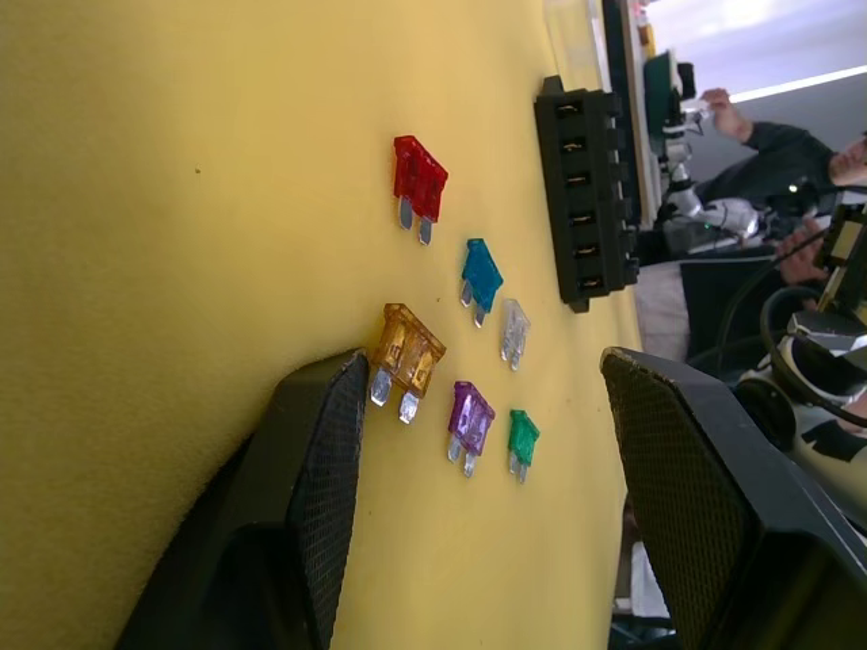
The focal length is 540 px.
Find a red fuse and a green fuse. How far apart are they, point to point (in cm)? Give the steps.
Red fuse: at (420, 176), depth ≈ 11.6 cm
Green fuse: at (524, 434), depth ≈ 16.6 cm
Gap in the image plane ≈ 7.4 cm
Depth gap = 16.6 - 11.6 = 5.0 cm
Distance = sqrt(gap in the image plane^2 + depth gap^2) = sqrt(7.4^2 + 5.0^2) = 8.9 cm
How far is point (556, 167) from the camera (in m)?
0.234
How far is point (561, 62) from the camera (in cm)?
29.6
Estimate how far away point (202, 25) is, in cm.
6.9
